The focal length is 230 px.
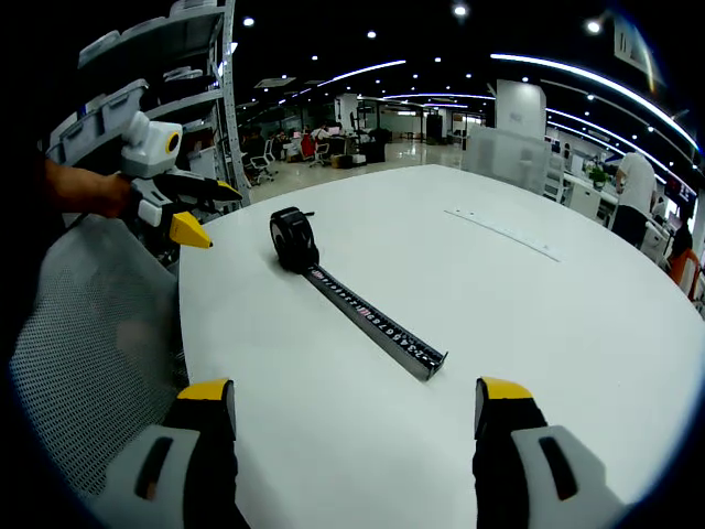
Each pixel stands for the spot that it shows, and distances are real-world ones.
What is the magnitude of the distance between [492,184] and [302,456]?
1.009 meters

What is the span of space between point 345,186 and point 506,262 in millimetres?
546

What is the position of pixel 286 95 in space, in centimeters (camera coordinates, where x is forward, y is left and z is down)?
(483.2, 193.1, -489.1)

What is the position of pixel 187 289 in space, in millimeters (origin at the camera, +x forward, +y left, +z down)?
(317, 285, 27)

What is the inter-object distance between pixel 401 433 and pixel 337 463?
0.185 feet

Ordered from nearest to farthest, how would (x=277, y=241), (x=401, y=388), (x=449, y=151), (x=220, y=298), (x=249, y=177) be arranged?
(x=401, y=388) → (x=220, y=298) → (x=277, y=241) → (x=249, y=177) → (x=449, y=151)

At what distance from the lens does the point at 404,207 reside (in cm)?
54.0

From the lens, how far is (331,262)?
0.358 m

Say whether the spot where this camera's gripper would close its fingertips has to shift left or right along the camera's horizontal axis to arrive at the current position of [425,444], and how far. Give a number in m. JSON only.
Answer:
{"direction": "right", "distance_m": 0.050}

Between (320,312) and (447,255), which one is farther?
(447,255)

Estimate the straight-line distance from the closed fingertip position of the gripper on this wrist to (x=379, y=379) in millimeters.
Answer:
82

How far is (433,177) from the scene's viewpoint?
2.647ft

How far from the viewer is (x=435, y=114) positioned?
5.015m

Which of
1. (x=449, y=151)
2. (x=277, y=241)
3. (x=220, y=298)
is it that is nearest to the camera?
(x=220, y=298)

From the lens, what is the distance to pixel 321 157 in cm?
474.4

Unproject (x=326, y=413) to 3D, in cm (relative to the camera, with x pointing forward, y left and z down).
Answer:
(17.1, 2.6, 11.9)

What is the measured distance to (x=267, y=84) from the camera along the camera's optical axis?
3.878 meters

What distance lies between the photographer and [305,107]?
5.073 m

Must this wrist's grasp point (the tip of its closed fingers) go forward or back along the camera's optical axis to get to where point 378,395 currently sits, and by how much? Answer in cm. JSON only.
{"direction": "forward", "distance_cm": 5.9}

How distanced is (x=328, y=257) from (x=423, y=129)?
20.912ft

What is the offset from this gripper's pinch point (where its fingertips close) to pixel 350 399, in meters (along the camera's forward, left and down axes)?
(0.056, 0.009, 0.048)

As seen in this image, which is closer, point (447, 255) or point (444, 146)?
point (447, 255)

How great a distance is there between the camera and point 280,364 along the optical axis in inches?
8.36

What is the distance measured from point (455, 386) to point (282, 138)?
604.8 cm

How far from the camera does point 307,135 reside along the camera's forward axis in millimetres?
4519

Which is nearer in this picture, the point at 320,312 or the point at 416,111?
the point at 320,312

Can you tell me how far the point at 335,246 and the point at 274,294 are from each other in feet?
0.477
